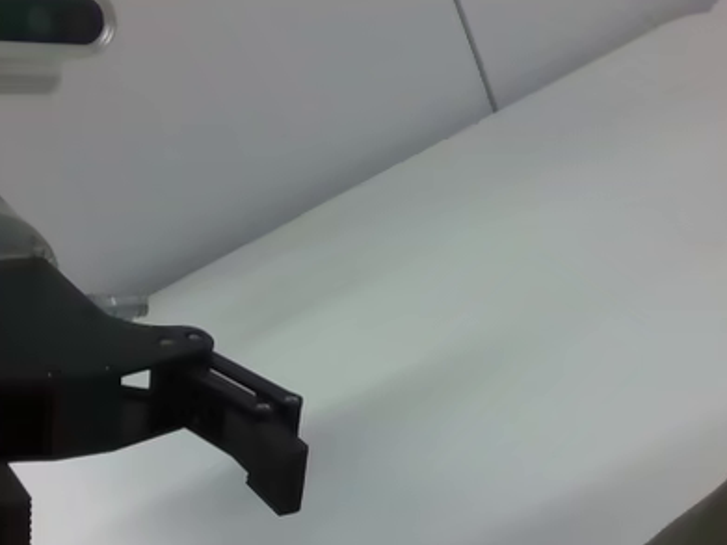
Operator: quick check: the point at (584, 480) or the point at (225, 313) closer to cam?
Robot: the point at (584, 480)
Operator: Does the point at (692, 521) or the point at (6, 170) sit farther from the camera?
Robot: the point at (6, 170)
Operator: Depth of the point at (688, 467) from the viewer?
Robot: 396 mm
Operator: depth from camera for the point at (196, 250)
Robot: 840 mm
